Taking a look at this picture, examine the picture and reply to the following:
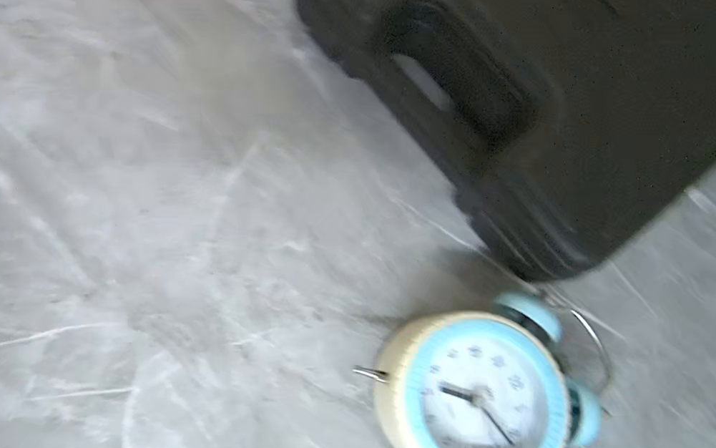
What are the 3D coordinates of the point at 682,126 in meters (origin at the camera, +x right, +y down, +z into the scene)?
(0.153, -0.044, 0.285)

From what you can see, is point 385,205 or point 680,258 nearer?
point 385,205

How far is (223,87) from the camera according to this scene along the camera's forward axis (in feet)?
1.05

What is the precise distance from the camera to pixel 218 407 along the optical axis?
0.28 m

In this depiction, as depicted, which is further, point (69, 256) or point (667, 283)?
point (667, 283)

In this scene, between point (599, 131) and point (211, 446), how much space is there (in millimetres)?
262

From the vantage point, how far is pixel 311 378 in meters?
0.29

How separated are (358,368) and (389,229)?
0.08 m

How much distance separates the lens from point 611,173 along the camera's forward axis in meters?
0.27

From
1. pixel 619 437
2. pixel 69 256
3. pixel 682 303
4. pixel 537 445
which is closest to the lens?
pixel 537 445

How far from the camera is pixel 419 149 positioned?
1.091 feet

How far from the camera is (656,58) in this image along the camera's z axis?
292 mm

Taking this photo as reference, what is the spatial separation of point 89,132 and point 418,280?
0.23m

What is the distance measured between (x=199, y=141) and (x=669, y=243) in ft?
0.97

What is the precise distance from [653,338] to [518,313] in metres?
0.10

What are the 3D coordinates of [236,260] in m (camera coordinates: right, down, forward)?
(-0.079, 0.021, 0.297)

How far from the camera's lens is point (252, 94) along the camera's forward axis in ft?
1.06

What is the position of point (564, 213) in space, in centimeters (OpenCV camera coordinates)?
(9.5, -0.4, 26.6)

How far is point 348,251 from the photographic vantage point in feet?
1.02

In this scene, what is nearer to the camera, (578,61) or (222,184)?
(578,61)

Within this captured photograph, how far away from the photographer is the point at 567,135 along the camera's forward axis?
274 mm

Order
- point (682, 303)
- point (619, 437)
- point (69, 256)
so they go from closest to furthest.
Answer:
point (69, 256), point (619, 437), point (682, 303)
